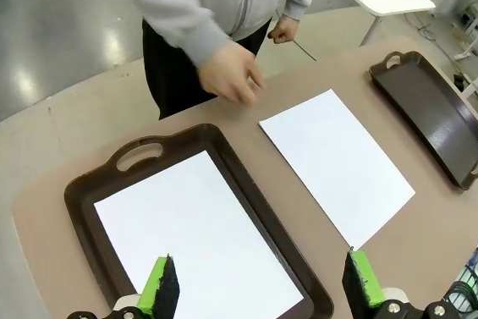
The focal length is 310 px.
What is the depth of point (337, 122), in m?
0.629
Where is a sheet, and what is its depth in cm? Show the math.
Pixel: (348, 173)
Opposite edges: (297, 106), (385, 223)
Size in pixels = √((385 − 297)² + (223 − 106)²) = 146 px
True size ≈ 29.6 cm
Depth = focal length × true size / size in pixels = 310 × 29.6 / 146 = 62.8 cm
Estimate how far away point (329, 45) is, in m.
2.194
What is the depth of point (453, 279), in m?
0.519
